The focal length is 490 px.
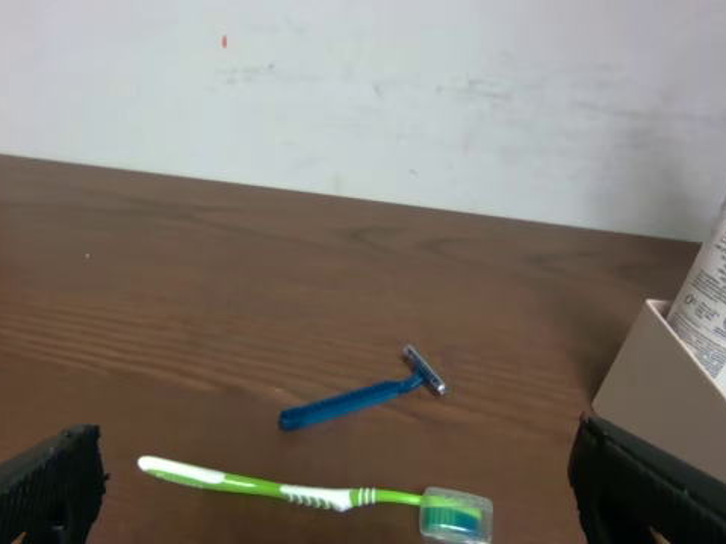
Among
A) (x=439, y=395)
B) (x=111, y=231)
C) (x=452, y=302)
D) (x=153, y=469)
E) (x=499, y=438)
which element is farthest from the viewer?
(x=111, y=231)

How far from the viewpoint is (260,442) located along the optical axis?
0.954 feet

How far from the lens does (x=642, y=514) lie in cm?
7.3

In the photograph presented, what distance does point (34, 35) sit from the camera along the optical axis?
544 millimetres

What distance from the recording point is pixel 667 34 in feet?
1.673

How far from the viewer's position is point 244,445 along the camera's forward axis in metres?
0.287

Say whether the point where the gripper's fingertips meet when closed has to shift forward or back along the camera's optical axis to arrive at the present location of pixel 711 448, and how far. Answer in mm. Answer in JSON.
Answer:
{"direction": "forward", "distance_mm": 153}

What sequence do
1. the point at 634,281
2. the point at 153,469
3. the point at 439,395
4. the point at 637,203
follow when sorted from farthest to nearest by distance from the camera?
1. the point at 637,203
2. the point at 634,281
3. the point at 439,395
4. the point at 153,469

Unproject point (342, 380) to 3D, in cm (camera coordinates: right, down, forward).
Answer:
(-1.5, 7.6, 34.5)

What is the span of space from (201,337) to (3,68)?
48.0 centimetres

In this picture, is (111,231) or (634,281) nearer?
(111,231)

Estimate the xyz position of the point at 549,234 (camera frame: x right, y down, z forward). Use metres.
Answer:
(0.218, -0.043, 0.594)

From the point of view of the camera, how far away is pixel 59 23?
1.758ft

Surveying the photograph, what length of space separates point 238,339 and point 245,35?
35.4cm

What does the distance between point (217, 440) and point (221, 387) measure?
4.4cm

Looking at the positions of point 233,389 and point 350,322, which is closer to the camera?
point 233,389

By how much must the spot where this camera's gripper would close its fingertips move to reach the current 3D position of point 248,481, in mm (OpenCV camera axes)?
(-53, 79, 165)

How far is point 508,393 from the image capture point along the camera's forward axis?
0.355 meters

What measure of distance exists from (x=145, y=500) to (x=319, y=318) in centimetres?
19.2

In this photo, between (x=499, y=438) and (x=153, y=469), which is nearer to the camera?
(x=153, y=469)

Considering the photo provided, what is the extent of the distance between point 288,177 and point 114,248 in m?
0.234

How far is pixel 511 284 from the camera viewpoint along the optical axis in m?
0.485

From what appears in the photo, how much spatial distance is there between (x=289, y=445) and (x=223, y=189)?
15.46 inches

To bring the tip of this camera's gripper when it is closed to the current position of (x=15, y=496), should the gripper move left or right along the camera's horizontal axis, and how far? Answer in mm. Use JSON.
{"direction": "left", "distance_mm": 44}

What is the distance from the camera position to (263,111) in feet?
1.880

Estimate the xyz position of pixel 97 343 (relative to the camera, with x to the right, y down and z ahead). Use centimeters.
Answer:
(-19.4, 5.2, 34.3)

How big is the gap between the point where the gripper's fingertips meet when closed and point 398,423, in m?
0.234
